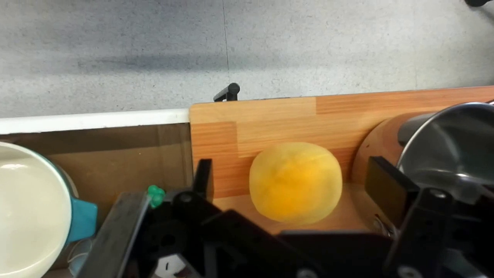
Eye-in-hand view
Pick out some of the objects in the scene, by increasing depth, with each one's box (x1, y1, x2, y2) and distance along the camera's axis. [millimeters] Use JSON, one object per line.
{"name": "yellow round object", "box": [249, 142, 342, 224], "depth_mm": 181}
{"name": "stainless steel pot", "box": [397, 102, 494, 204], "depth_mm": 248}
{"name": "white teal pot", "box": [0, 142, 97, 278], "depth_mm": 264}
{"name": "cardboard box", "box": [0, 123, 193, 227], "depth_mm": 296}

